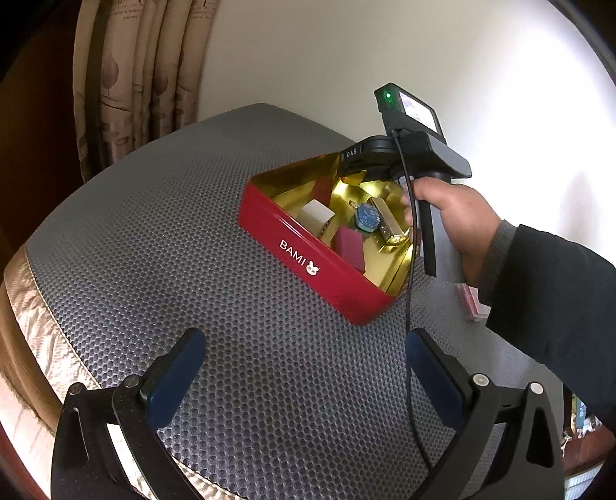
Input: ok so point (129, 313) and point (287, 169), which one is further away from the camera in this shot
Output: point (287, 169)
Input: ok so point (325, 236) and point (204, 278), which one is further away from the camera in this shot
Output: point (325, 236)
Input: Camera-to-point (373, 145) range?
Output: 20.0 cm
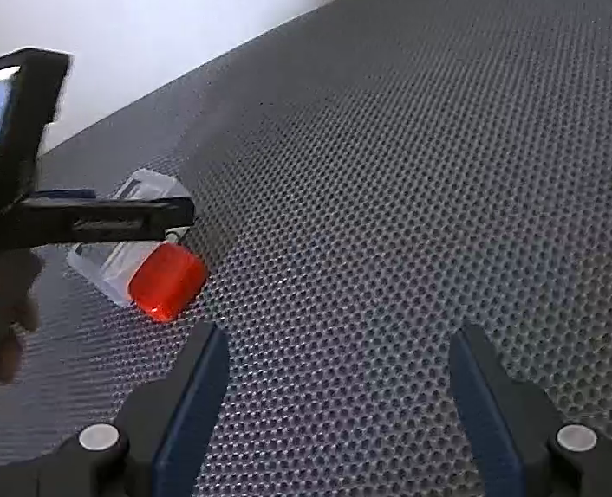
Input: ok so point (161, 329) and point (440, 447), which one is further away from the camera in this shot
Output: point (161, 329)
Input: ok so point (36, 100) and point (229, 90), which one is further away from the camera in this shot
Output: point (229, 90)
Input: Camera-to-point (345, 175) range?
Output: 33.5 cm
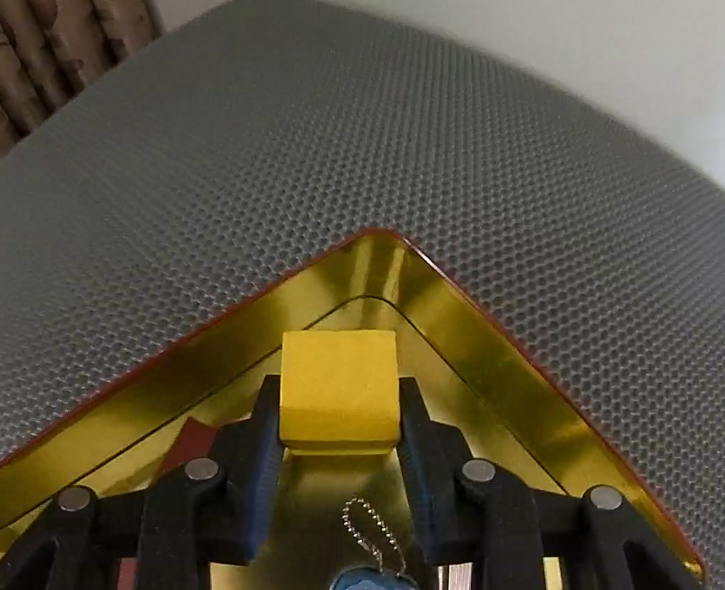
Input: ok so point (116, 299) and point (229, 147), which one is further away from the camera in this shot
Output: point (229, 147)
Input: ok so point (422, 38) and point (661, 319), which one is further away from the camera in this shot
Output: point (422, 38)
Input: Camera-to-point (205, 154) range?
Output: 25.4 cm
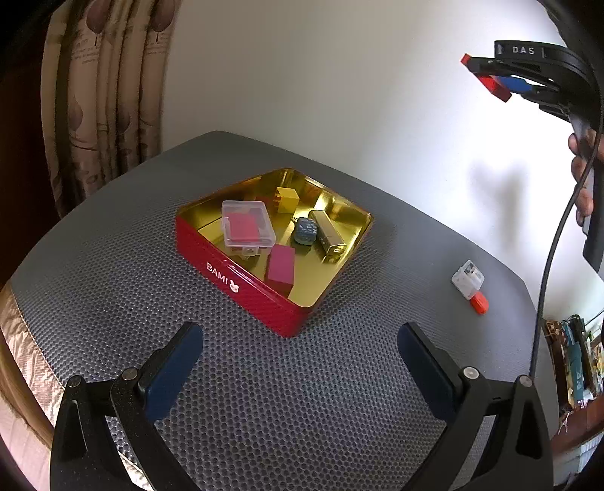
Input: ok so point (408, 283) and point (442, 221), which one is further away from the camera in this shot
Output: point (442, 221)
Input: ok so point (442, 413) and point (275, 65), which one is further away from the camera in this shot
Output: point (275, 65)
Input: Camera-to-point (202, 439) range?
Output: 14.3 cm
